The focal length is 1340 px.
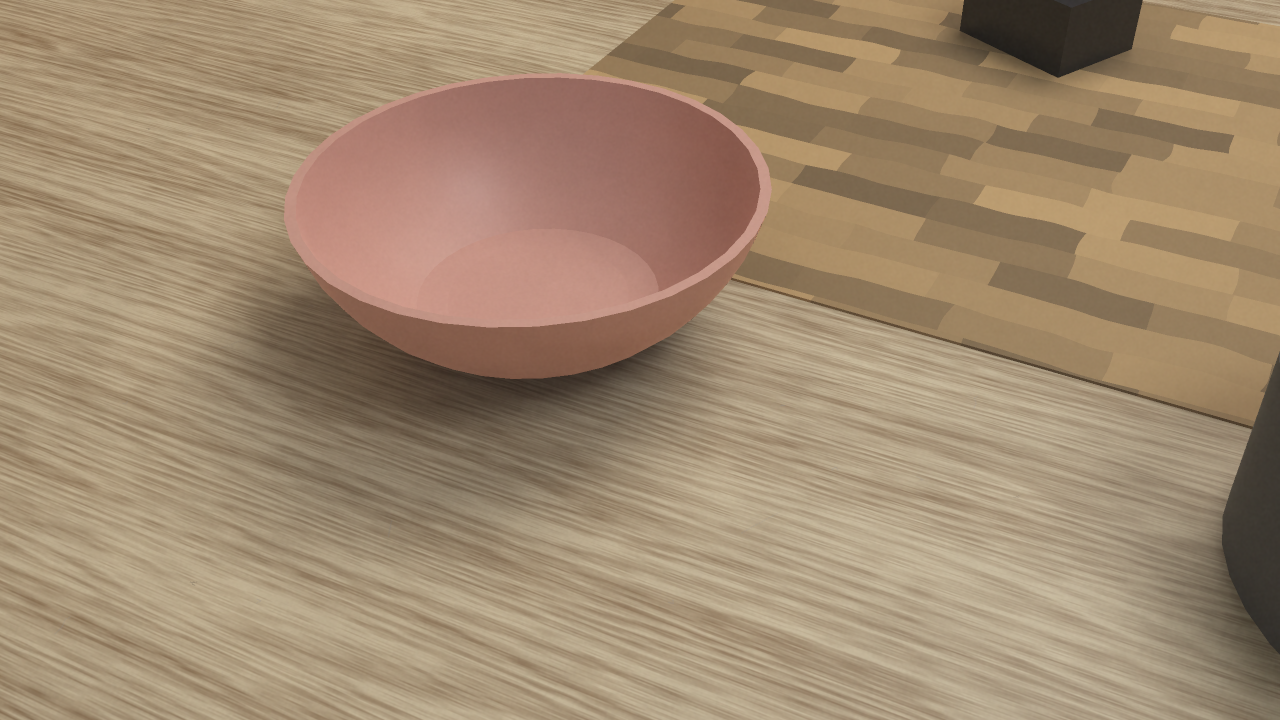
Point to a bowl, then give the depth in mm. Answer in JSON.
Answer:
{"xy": [529, 220], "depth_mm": 410}

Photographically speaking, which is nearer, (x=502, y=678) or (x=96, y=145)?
(x=502, y=678)

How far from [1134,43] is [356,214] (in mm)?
310

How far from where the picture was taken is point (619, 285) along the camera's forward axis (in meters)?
0.386

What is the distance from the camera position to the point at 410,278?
38.6cm

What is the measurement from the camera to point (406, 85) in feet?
1.633

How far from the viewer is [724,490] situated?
0.326 metres

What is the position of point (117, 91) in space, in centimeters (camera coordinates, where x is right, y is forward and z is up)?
(-19.4, 49.8, 9.9)

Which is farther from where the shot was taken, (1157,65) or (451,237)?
(1157,65)

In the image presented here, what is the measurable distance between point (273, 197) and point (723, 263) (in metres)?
0.179

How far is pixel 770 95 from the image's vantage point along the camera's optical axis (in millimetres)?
485

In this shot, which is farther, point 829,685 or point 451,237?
point 451,237

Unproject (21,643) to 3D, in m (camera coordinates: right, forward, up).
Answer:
(-0.135, 0.292, -0.062)

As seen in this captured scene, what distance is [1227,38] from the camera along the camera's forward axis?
51.5 cm

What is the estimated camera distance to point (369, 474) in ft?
1.092

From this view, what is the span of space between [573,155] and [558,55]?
0.117m

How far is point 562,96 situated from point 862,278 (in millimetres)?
106

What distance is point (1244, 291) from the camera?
1.265 feet
